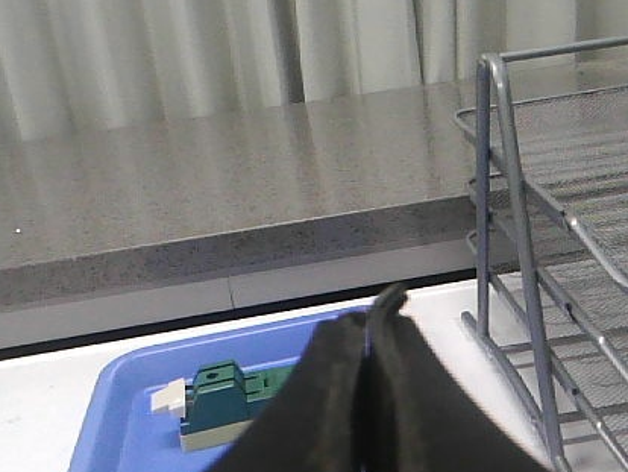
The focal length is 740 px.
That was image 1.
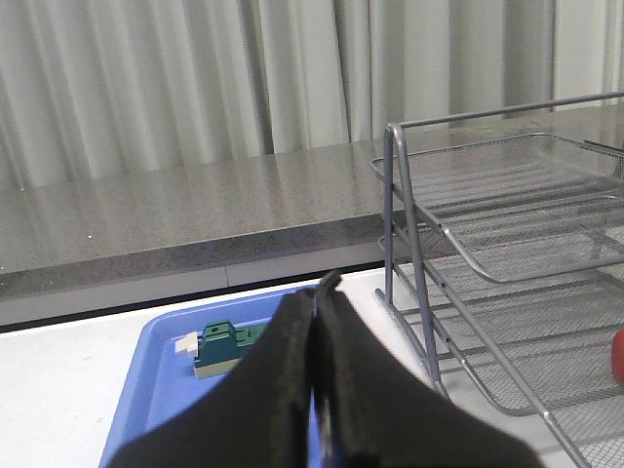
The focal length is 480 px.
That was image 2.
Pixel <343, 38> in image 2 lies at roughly 1.2 m from the camera.
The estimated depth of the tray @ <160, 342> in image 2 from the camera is 0.6 m.
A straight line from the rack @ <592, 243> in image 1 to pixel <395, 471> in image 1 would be 0.3 m long.
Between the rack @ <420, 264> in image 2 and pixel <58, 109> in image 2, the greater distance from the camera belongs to pixel <58, 109> in image 2.
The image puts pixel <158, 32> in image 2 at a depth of 1.2 m.
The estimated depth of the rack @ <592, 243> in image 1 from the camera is 0.4 m.
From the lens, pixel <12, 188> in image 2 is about 1.3 m away.
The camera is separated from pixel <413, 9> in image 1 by 1.2 m.
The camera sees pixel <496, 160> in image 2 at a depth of 0.7 m.
